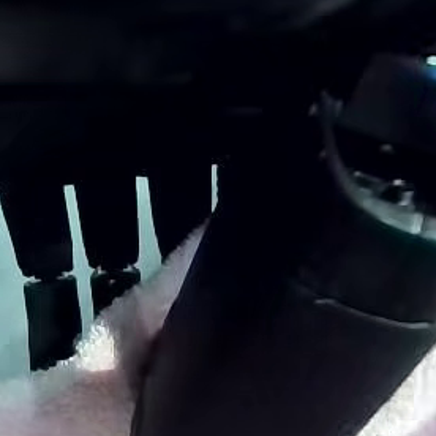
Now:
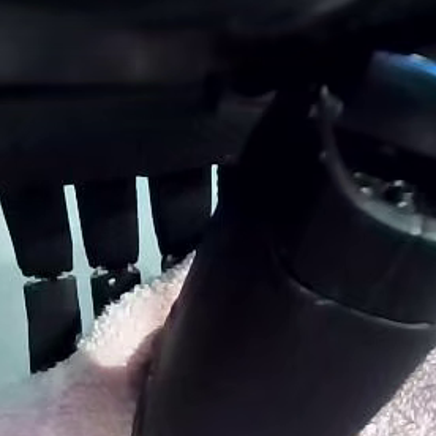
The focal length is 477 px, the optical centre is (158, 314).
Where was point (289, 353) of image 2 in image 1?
on the gripper
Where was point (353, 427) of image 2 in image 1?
on the gripper
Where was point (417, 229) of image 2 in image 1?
on the gripper
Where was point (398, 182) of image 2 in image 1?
on the gripper
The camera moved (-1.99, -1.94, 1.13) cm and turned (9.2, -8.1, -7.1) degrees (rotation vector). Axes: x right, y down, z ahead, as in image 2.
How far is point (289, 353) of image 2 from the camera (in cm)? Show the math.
Match in image 1: it moves with the camera, so can't triangulate
Estimated depth ~ 5.8 cm
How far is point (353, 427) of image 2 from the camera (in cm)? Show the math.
Match in image 1: it moves with the camera, so can't triangulate
Estimated depth ~ 6.7 cm
